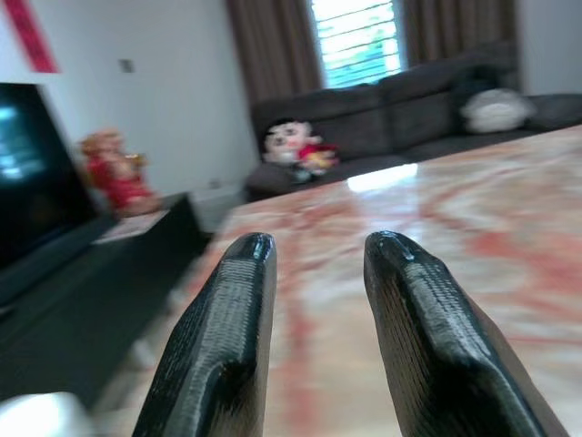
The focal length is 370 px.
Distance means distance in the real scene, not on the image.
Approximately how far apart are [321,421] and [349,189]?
1.895 feet

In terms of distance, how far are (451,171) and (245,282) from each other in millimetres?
798

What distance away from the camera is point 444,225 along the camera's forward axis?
1.587 feet

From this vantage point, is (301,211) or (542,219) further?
(301,211)

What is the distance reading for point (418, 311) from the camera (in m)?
0.062

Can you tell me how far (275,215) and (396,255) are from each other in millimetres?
660

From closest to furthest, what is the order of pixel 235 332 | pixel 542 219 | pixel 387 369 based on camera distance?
1. pixel 235 332
2. pixel 387 369
3. pixel 542 219

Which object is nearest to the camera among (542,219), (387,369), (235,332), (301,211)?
(235,332)

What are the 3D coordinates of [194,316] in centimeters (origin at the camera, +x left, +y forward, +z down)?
(1.7, 6.2, 1.7)

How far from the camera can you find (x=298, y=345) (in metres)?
0.333

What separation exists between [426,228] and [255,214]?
38.2cm

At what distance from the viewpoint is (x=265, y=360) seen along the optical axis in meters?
0.066

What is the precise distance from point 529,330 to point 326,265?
229 mm

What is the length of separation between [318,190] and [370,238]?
73.2 centimetres

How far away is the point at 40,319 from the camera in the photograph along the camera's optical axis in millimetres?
880

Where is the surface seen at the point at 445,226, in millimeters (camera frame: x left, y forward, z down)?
(-198, 480, 17)

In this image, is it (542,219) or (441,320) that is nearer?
(441,320)

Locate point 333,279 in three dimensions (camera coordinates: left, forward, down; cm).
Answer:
(-4.6, 42.4, 7.7)

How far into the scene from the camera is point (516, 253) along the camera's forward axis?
38.5cm

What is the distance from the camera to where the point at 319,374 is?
0.293 m

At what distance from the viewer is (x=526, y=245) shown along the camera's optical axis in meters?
0.396

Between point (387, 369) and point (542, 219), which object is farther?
point (542, 219)

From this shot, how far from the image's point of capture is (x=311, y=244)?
1.731 feet
